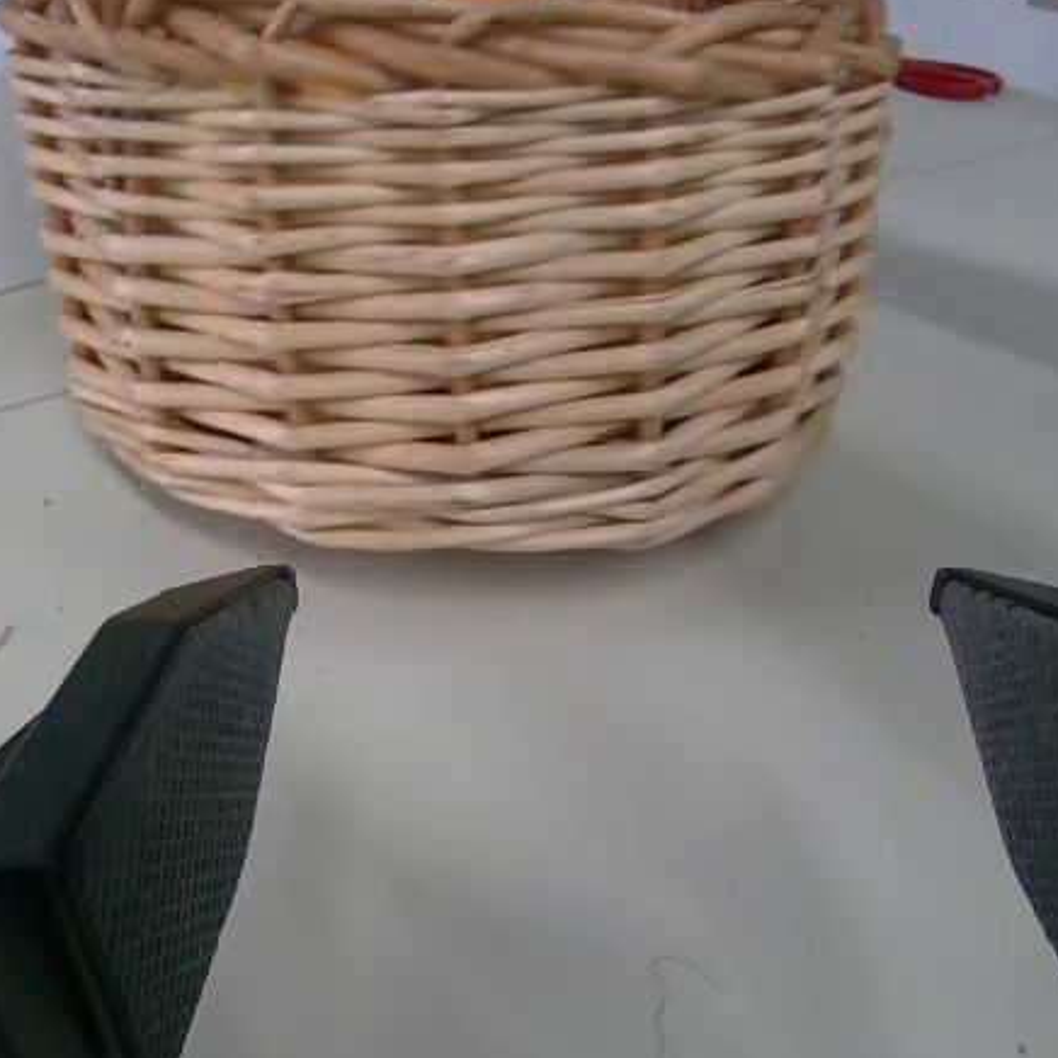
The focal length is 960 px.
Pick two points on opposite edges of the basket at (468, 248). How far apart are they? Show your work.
True size ≈ 16.9 cm
Edge pixels: (47, 248), (869, 248)
Apparent size = 869 − 47 = 822 px
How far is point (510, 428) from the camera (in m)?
0.178
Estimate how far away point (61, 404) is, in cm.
25.0
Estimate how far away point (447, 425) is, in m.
0.179
